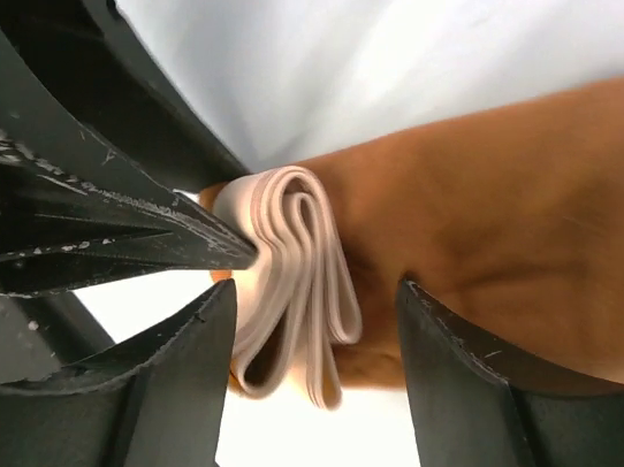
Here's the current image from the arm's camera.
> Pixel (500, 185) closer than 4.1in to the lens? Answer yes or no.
no
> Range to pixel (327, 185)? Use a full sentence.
As far as I can tell, pixel (327, 185) is 6.7in from the camera.
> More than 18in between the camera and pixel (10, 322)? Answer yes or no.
no
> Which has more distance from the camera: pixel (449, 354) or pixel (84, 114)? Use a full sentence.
Of pixel (84, 114) and pixel (449, 354), the one with the larger depth is pixel (84, 114).
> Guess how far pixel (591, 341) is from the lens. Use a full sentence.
In camera coordinates, pixel (591, 341) has a depth of 5.2in.
